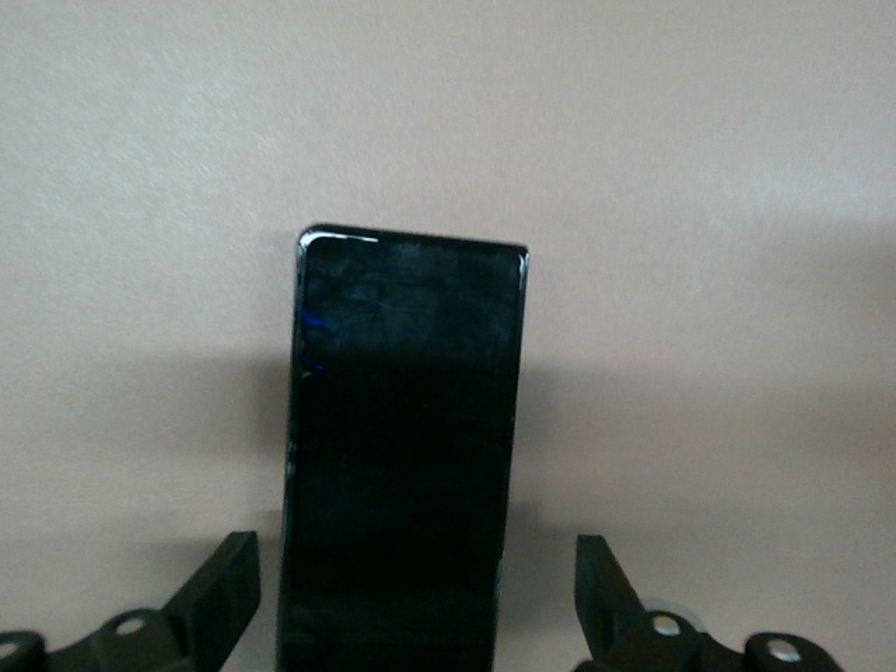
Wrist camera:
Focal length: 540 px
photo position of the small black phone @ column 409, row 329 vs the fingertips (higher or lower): higher
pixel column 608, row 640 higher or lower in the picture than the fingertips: lower
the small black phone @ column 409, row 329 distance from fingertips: 2.8 inches
